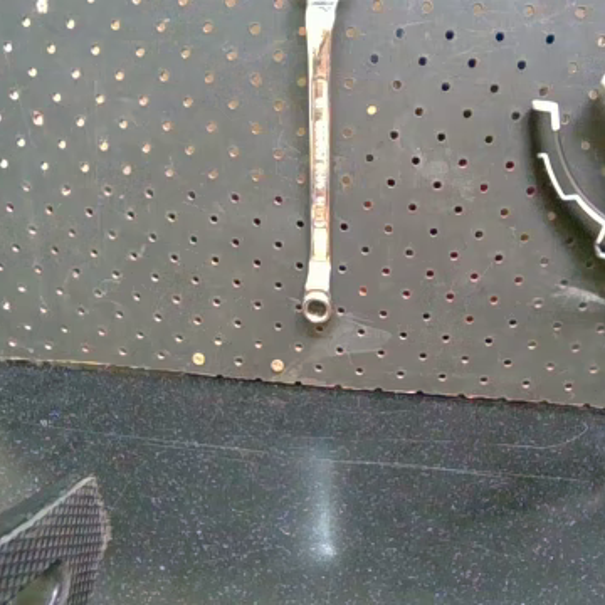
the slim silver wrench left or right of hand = left
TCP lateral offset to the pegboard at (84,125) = left: 0.174 metres
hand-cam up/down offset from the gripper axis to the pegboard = up: 0.026 metres
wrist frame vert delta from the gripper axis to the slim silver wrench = up: 0.070 metres
